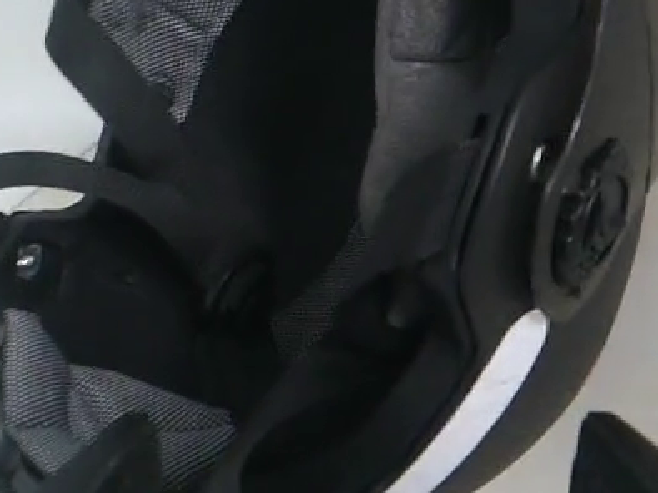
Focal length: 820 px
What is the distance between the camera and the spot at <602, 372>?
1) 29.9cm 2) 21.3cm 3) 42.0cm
1

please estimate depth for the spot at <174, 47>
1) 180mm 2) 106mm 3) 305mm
3

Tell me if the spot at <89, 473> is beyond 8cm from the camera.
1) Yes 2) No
1

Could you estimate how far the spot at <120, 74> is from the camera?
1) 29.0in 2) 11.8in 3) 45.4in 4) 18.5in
2

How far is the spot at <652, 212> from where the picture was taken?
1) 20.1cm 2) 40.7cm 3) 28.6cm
3

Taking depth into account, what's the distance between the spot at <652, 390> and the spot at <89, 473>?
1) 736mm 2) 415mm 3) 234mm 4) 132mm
3

